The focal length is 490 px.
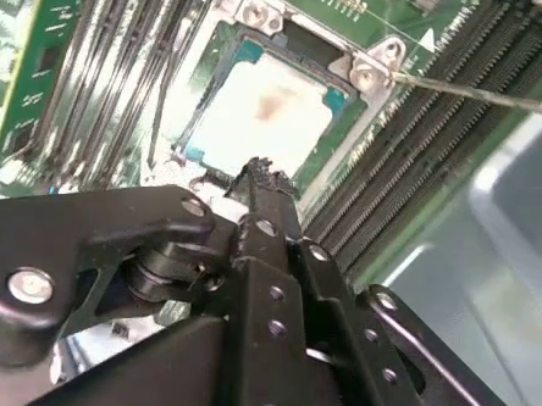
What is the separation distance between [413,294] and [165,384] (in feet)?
0.558

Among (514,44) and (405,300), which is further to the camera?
(405,300)

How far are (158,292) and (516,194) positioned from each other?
5.91 inches

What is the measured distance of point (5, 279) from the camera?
0.211 feet

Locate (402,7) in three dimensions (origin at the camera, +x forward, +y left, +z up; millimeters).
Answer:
(176, -45, 68)

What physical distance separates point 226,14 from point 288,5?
0.022 meters

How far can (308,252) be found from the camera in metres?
0.128

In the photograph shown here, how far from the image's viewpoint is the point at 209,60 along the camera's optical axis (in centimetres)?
18.0

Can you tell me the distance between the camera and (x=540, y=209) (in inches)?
7.19

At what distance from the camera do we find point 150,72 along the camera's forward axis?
18.1 centimetres

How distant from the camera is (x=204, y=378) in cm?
7.2

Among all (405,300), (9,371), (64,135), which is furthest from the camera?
(405,300)

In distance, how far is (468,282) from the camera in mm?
194

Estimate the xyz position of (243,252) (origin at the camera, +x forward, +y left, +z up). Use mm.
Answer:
(107, 6, -11)

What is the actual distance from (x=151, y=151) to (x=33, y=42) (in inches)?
2.51

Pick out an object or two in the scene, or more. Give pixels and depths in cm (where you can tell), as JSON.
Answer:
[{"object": "cpu", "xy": [264, 116], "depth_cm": 18.8}, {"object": "thin lever wire", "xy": [462, 90]}]

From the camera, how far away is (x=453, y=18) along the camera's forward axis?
0.179 m

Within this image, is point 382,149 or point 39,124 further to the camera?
point 382,149
